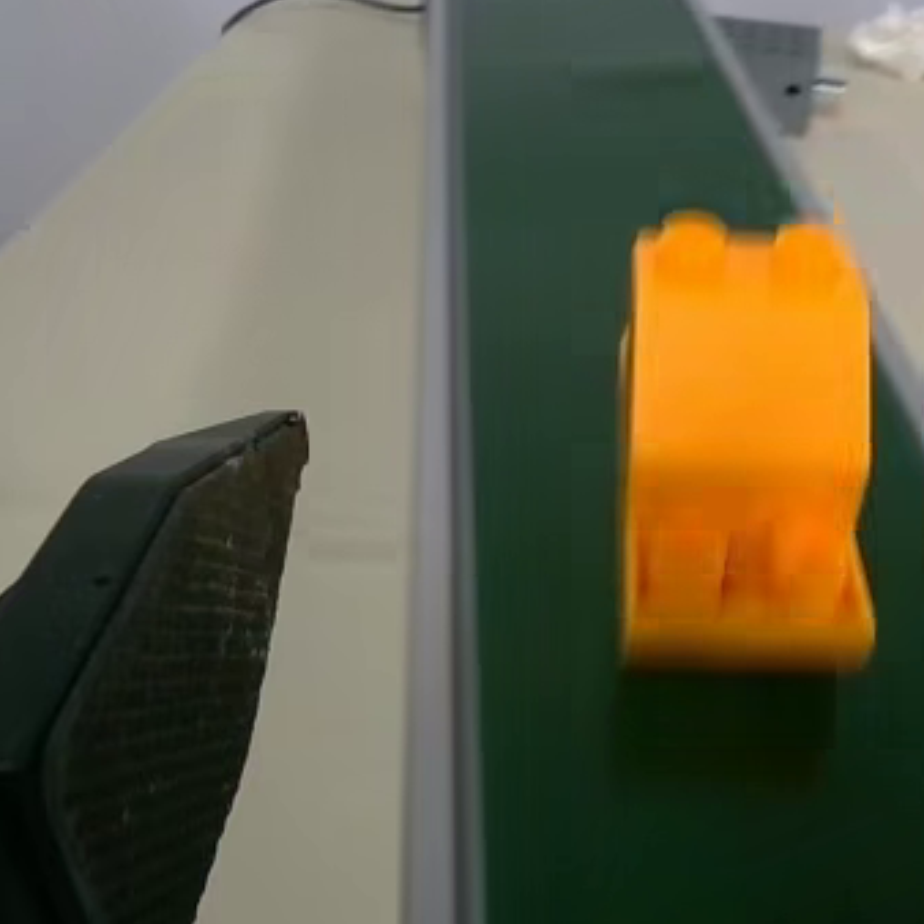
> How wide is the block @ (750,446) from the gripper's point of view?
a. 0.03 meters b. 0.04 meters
a
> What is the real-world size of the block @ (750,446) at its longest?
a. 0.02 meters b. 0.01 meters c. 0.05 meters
c
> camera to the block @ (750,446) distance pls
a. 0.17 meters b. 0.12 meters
b
